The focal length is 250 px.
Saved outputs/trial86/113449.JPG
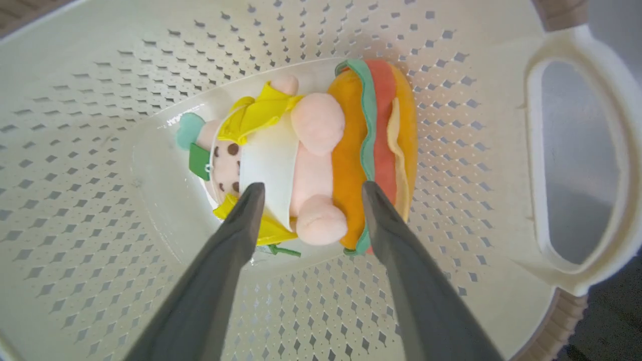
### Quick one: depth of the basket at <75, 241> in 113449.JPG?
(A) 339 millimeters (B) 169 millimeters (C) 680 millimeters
(B)

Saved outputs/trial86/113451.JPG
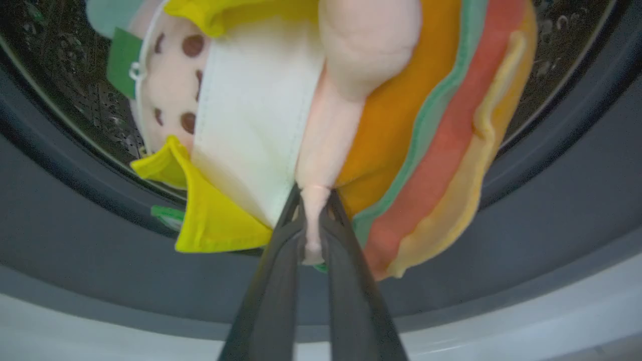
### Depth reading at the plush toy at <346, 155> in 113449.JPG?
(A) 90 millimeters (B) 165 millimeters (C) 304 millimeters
(B)

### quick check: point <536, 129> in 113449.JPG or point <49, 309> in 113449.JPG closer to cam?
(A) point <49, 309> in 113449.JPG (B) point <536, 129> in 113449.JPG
(B)

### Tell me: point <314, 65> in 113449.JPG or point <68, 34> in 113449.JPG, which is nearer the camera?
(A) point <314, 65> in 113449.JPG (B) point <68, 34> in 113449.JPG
(B)

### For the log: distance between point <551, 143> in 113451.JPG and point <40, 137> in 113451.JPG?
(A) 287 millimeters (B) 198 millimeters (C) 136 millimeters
(A)

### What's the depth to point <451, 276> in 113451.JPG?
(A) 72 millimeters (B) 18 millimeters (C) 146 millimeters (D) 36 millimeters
(C)

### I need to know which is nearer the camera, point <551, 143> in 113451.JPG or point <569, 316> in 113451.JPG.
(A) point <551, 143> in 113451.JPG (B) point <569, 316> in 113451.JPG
(A)

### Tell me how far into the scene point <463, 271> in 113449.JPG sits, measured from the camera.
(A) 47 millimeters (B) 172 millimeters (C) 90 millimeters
(B)

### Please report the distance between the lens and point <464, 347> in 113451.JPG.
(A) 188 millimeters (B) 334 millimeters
(A)

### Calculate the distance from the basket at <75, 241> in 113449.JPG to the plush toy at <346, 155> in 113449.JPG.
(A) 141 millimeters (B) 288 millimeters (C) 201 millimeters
(C)

